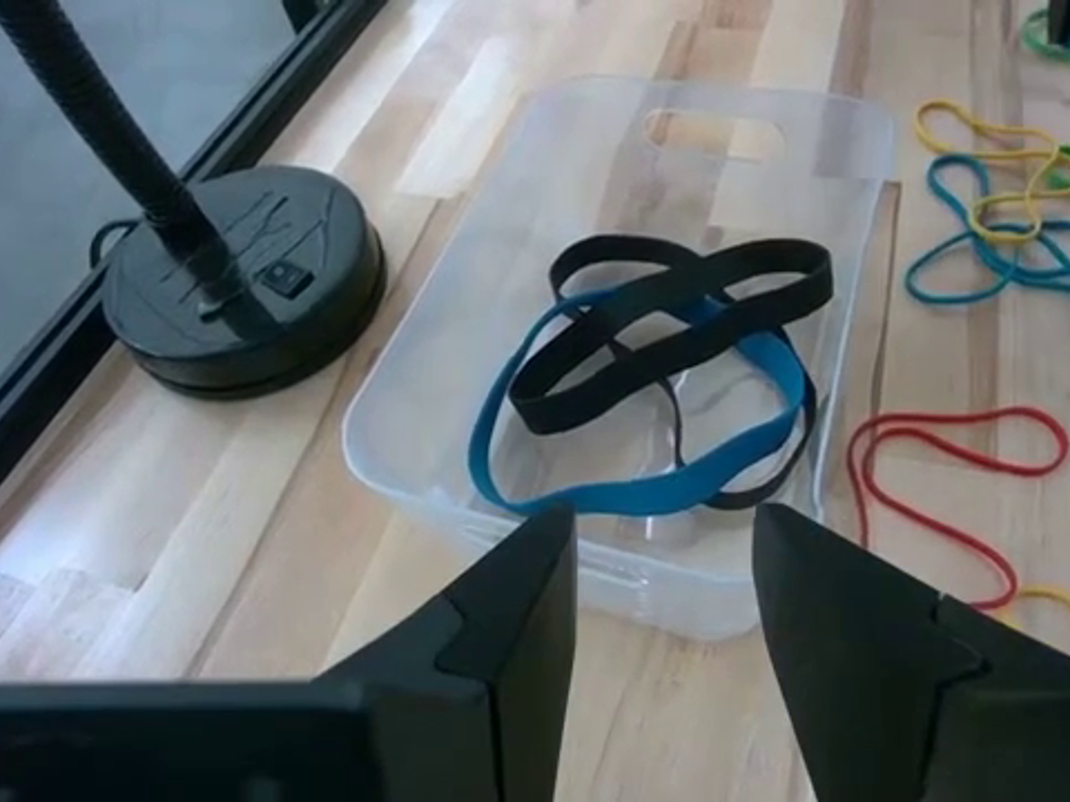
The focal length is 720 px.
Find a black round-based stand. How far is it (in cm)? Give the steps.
Pixel: (241, 315)
Edge pixels: (143, 364), (355, 201)
Apparent span = √((355 − 143)² + (364 − 201)²) = 267 px
Real span ≈ 11.9 cm
Depth = focal length × real span ÷ apparent span = 720 × 11.9 ÷ 267 = 32.1 cm
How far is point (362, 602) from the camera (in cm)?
26.6
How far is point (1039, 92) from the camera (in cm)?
37.4
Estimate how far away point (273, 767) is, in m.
0.04
